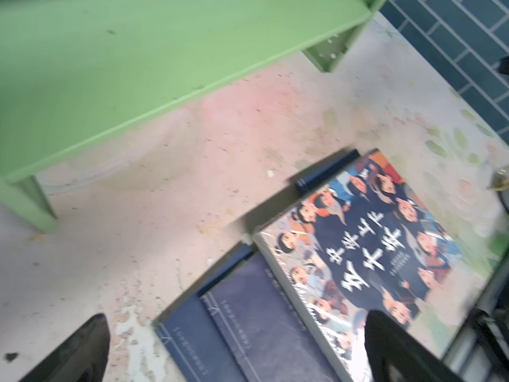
[request] If the image is split into two equal columns numbered 0 and 1 from the right, which holds the cartoon book at x=358, y=251, column 1 or column 0?
[reply] column 0
[request] Splitting the image with a vertical line between the cartoon book at x=358, y=251 and the navy book at x=275, y=350, is the cartoon book at x=358, y=251 in the left or right part?
[reply] right
[request] In the camera view, is neither 'the gripper is right of the navy book at x=275, y=350' nor 'the navy book at x=275, y=350 is left of the gripper' false?
[reply] no
